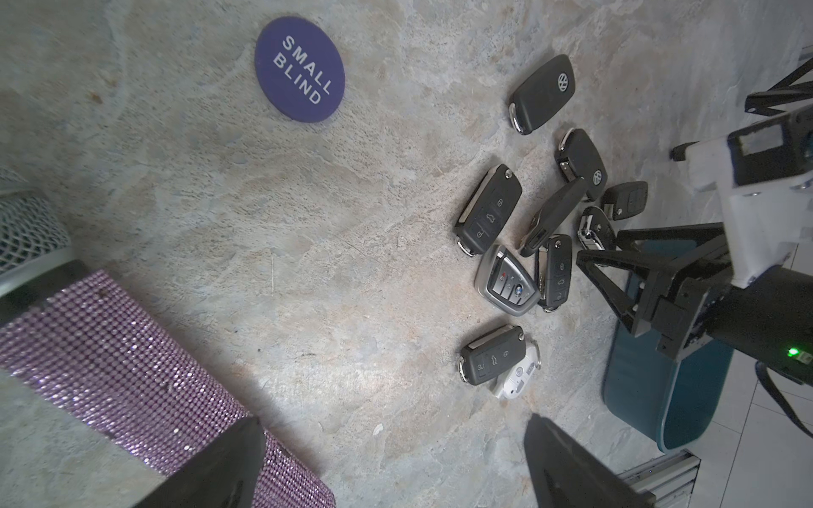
1. For a student exercise: find the displacement, in the gripper frame, from the fingertips to the purple rhinestone-covered cylinder at (110, 352).
Options: 109 mm left, 11 mm up, 21 mm forward | 109 mm right, 11 mm up, 21 mm forward
109 mm left, 11 mm up, 21 mm forward
